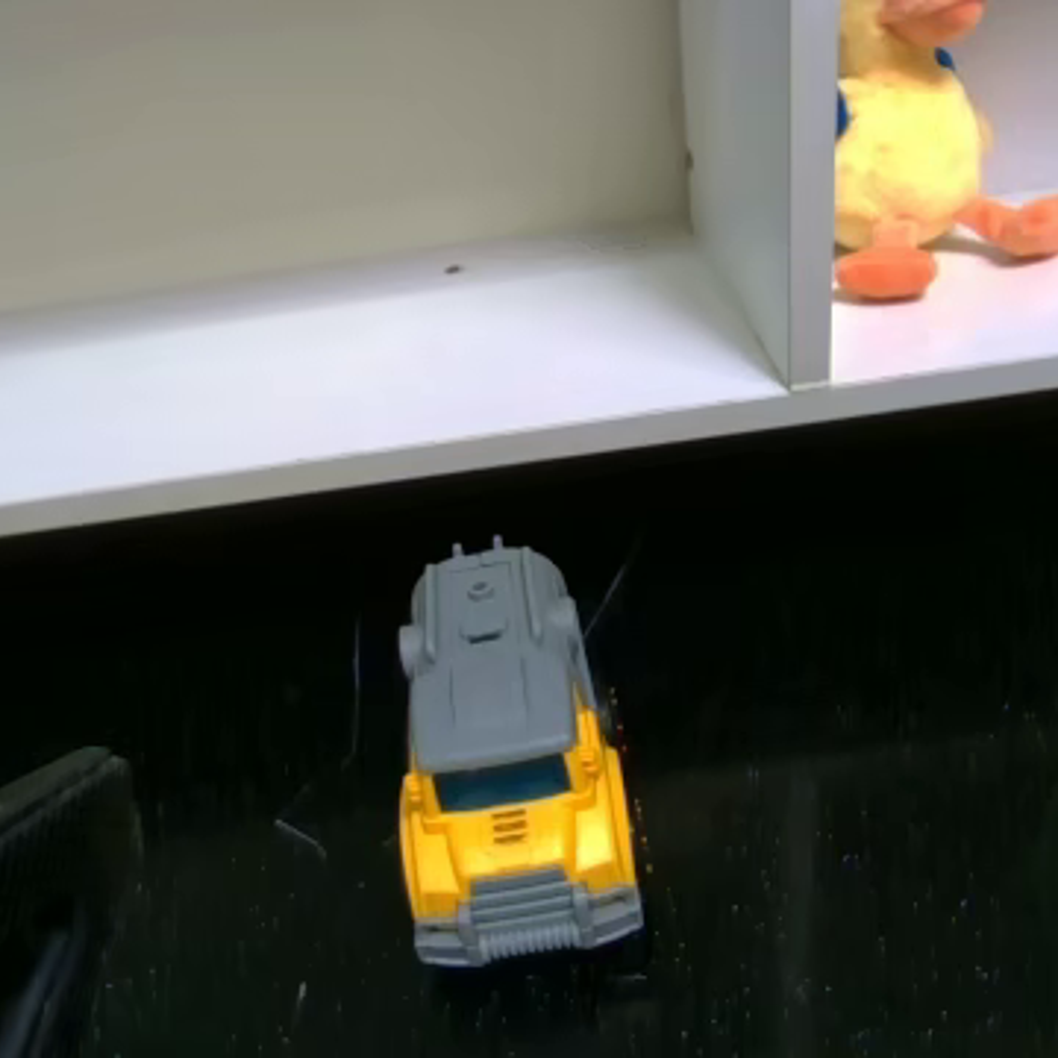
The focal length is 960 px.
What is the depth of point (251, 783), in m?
0.32
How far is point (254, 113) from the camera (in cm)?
42.8
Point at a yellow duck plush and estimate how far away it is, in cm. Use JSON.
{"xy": [915, 142], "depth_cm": 33.2}
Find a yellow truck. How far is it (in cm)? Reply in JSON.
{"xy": [515, 812], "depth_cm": 23.1}
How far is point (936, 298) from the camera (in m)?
0.33
